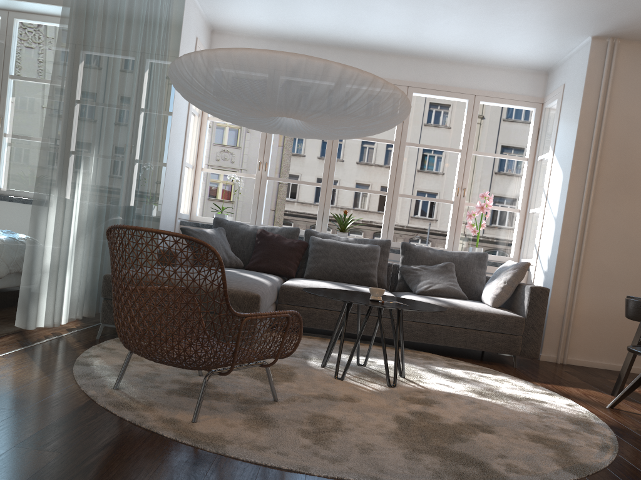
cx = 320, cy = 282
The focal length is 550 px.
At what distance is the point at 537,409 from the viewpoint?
9.86 feet

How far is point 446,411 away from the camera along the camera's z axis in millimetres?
2719

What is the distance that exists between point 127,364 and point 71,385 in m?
0.26

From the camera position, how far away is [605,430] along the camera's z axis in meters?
2.77

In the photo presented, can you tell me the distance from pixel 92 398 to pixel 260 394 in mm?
732

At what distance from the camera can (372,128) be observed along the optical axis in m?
3.33

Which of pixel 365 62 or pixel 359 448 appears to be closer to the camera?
pixel 359 448

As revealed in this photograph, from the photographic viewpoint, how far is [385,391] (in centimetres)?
295

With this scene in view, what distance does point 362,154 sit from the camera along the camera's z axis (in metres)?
59.9

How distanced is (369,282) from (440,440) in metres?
2.68

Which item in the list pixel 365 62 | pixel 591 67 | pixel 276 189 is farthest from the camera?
pixel 276 189

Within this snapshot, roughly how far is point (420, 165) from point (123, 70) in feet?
186

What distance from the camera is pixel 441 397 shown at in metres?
3.00

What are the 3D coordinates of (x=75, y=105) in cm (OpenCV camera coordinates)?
(-137, -99, 310)

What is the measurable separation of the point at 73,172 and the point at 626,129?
4.35 metres

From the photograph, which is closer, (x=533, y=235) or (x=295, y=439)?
(x=295, y=439)

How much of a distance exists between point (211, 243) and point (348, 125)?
1.98 m

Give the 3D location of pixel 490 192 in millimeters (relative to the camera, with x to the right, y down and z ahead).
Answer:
(16397, -8637, 53407)

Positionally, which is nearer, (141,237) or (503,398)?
(141,237)

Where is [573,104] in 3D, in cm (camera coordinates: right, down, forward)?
(223, -156, 488)

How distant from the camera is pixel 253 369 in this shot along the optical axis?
3.05 meters

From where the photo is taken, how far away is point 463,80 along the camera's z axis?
5.64 metres

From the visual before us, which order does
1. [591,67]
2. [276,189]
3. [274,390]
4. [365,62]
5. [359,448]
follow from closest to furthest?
[359,448], [274,390], [591,67], [365,62], [276,189]
